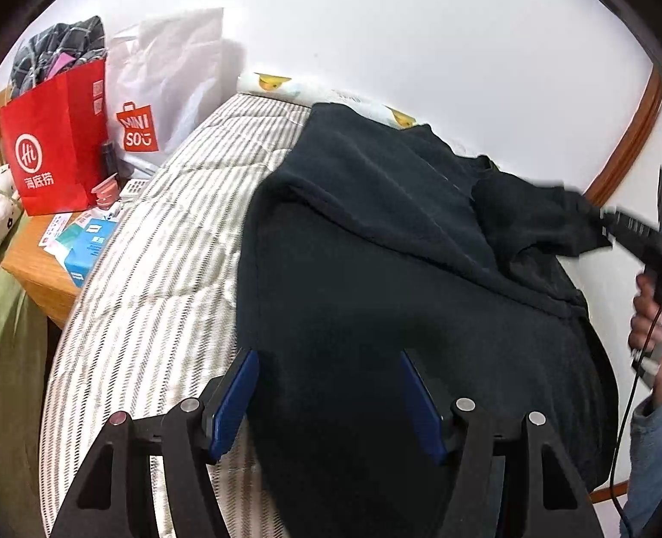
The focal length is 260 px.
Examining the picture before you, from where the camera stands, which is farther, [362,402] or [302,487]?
[362,402]

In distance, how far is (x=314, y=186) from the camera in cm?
20.5

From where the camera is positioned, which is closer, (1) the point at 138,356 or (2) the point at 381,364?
(1) the point at 138,356

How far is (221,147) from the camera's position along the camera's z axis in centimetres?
24.2

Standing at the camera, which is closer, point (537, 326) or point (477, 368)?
point (477, 368)

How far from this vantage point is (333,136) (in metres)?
0.261

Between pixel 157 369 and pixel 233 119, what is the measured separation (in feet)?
1.029

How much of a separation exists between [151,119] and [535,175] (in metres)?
0.851

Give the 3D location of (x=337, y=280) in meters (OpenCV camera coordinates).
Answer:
(0.004, 0.008, 0.176)

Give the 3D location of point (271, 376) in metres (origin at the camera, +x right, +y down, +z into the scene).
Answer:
(-0.030, 0.054, 0.123)

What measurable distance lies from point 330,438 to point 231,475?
53mm

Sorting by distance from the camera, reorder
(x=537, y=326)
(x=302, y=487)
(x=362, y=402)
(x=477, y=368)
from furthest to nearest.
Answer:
(x=537, y=326) → (x=477, y=368) → (x=362, y=402) → (x=302, y=487)

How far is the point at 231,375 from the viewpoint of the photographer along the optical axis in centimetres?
8.9

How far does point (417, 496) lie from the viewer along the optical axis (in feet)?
0.321

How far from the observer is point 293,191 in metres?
0.201

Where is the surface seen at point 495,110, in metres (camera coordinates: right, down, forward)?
(0.353, -0.347, 0.409)

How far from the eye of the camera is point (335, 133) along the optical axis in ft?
0.881

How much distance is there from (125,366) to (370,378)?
13.7cm

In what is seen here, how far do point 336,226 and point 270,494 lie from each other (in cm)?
18.8

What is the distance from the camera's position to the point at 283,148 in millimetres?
275

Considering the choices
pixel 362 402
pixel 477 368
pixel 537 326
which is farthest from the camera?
pixel 537 326

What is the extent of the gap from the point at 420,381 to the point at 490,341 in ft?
0.473

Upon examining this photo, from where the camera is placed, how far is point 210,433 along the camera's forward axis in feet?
0.200
